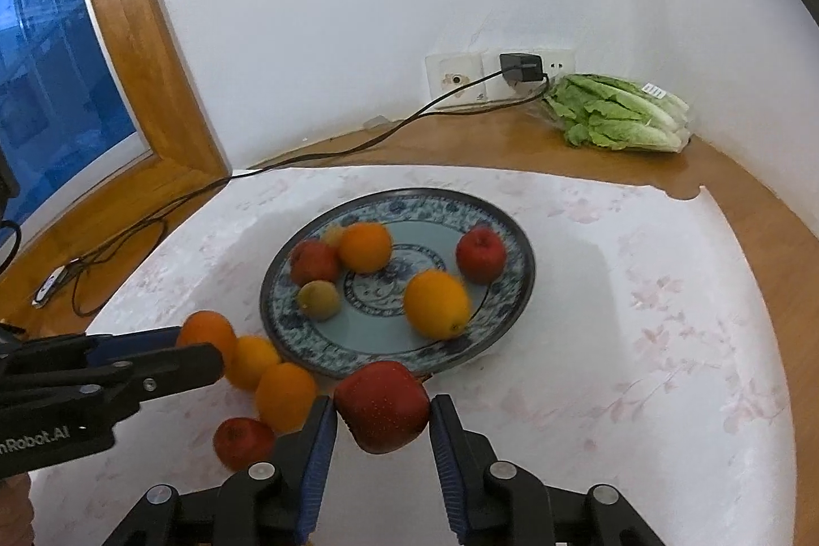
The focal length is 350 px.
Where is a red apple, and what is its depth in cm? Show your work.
Pixel: (382, 404)
Edges: (362, 368), (407, 443)
Size in the image = sqrt((407 - 362)^2 + (443 - 368)^2) = 87 px
Physical size: about 2.9 cm
Distance from the camera = focal length * physical size / size in the image = 350 * 2.9 / 87 = 11.7 cm
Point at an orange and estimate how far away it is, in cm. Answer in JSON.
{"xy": [285, 396], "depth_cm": 15.6}
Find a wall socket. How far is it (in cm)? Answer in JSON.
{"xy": [448, 69], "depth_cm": 41.8}
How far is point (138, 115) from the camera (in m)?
0.352
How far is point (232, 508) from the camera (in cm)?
6.2
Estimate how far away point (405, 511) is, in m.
0.135
